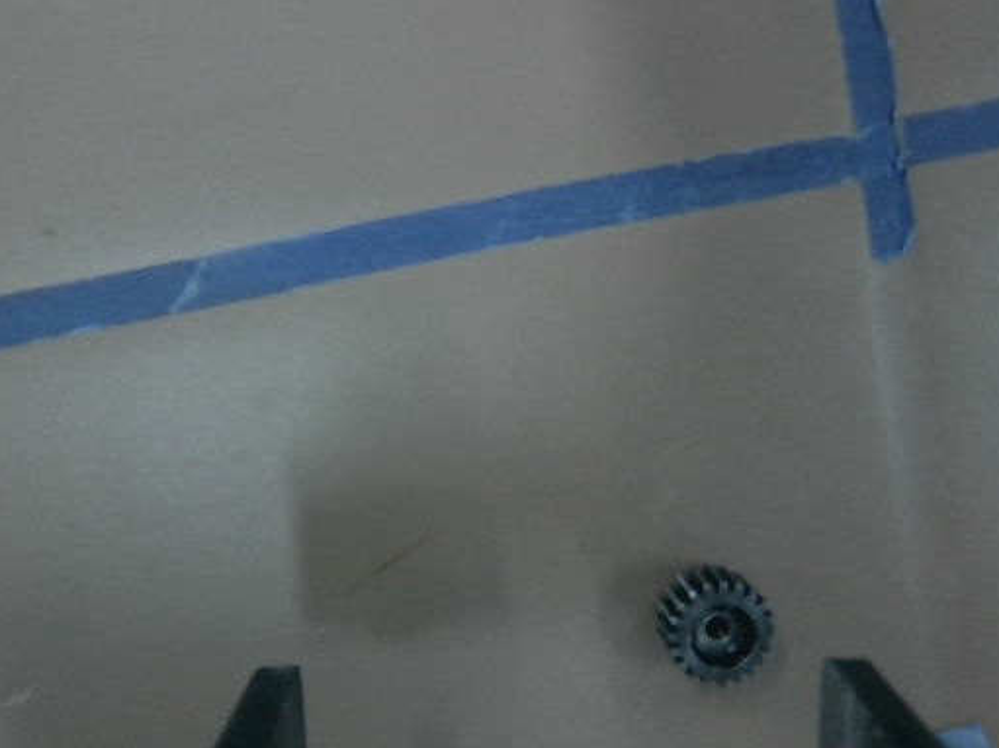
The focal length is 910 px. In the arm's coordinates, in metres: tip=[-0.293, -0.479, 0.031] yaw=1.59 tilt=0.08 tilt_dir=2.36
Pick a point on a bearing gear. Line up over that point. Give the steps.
Bearing gear: at (718, 627)
Going straight down, the gripper lands at: (539, 633)
Gap right in the picture: about 0.036 m
Gap up in the picture: about 0.001 m
Picture right, in the arm's axes = (cos(yaw), sin(yaw)) = (cos(1.59), sin(1.59)) = (-0.019, 1.000)
Picture up, in the arm's axes = (-sin(yaw), cos(yaw)) = (-1.000, -0.019)
Move = gap right * picture right + gap up * picture up = 0.036 * (-0.019, 1.000) + 0.001 * (-1.000, -0.019) = (-0.002, 0.036) m
New position = tip + move = (-0.293, -0.479) + (-0.002, 0.036) = (-0.295, -0.443) m
Length of the move = sqrt((-0.002)^2 + 0.036^2) = 0.036 m
Lined up before moving (within 0.02 m)? 0.036 >= 0.02, so no
